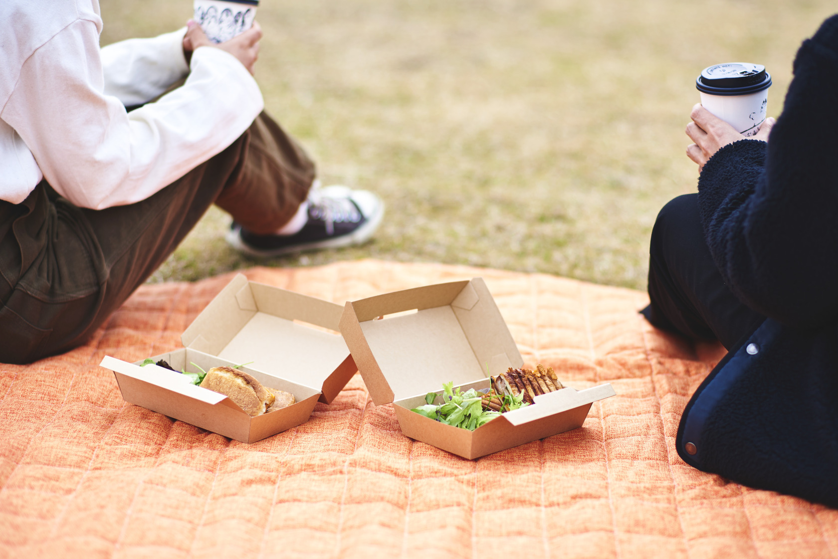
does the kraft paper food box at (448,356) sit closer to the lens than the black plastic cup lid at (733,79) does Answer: nope
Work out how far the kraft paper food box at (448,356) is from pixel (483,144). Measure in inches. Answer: It's about 48.4 in.
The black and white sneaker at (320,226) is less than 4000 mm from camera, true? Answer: yep
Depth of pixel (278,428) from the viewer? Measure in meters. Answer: The camera is 1.074 m from pixel (278,428).
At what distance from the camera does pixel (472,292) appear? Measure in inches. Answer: Around 46.9 in.
